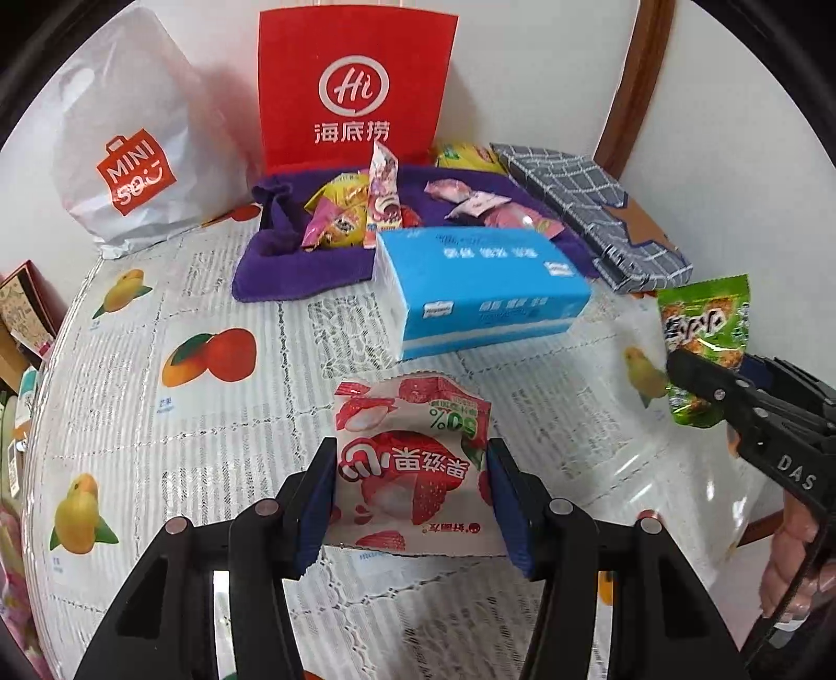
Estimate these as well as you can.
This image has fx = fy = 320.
Which of the yellow packet located at (460, 154) or the red-and-white snack packet located at (413, 487) survives longer if the picture is cropped downward from its top?
The red-and-white snack packet
For a time-of-flight sensor at the lens, would the yellow packet located at (460, 154) or the red-and-white snack packet located at (413, 487) return its echo earlier? Answer the yellow packet located at (460, 154) or the red-and-white snack packet located at (413, 487).
The red-and-white snack packet
